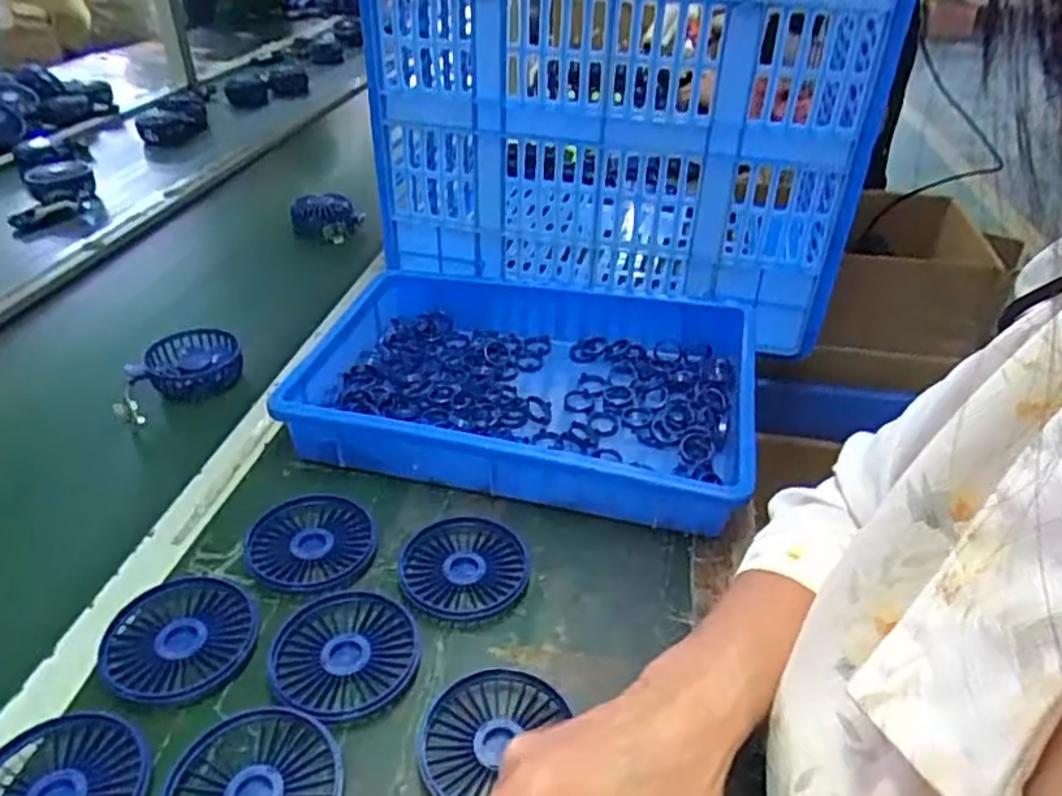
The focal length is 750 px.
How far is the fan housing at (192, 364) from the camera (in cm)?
73.0
